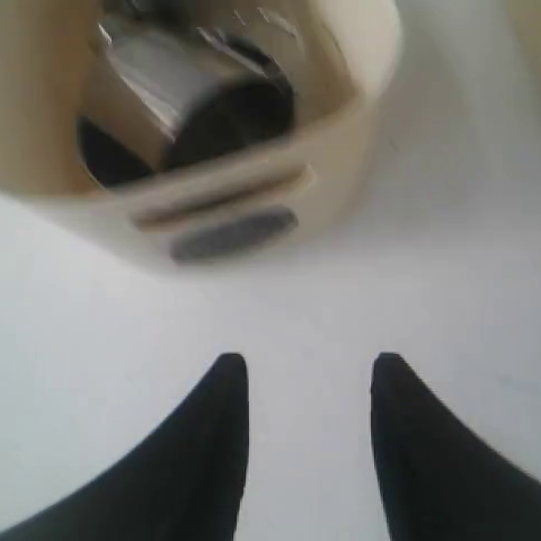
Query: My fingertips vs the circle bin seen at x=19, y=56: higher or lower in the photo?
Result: Lower
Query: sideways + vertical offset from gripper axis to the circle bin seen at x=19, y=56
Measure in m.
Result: Left: 0.148 m, up: 0.062 m
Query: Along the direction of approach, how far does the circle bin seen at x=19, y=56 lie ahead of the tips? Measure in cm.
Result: Approx. 20.4 cm
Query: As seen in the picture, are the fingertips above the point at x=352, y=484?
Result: Yes
